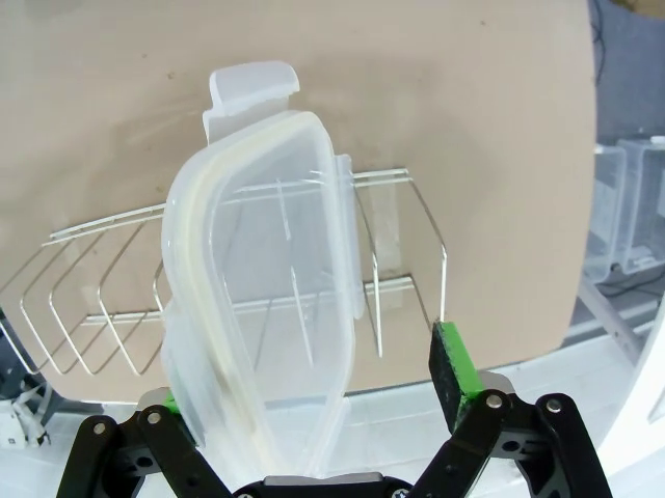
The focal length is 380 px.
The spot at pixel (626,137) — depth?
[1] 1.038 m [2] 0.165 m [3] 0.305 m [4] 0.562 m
1

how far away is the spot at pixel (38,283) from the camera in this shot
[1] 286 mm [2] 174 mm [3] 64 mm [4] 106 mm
1

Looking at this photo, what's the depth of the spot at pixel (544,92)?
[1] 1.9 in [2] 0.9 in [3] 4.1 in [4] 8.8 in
4

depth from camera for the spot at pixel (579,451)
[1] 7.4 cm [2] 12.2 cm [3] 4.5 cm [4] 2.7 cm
1

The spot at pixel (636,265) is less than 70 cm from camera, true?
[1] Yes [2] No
2

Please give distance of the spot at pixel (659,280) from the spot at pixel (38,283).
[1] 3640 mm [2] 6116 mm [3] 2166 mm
3

